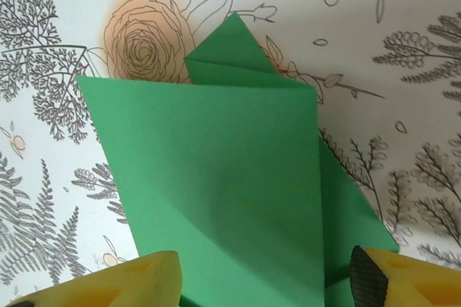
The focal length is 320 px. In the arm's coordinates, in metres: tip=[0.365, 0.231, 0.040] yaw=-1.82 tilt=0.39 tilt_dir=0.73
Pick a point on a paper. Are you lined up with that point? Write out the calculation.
Paper: pixel (213, 158)
Going straight down, the gripper lands at: (270, 259)
Offset right in the picture ≈ -0.015 m
Offset up in the picture ≈ 0.031 m
Picture right, in the arm's axes = (cos(yaw), sin(yaw)) = (cos(-1.82), sin(-1.82)) = (-0.247, -0.969)
Picture up, in the arm's axes = (-sin(yaw), cos(yaw)) = (0.969, -0.247)
Move = offset right × picture right + offset up × picture up = -0.015 × (-0.247, -0.969) + 0.031 × (0.969, -0.247) = (0.034, 0.007) m
Goal = tip + move = (0.365, 0.231) + (0.034, 0.007) = (0.399, 0.238) m
Distance to move = √(0.034² + 0.007²) = 0.035 m
Lined up (within 0.02 m)? 0.035 ≥ 0.02, so no
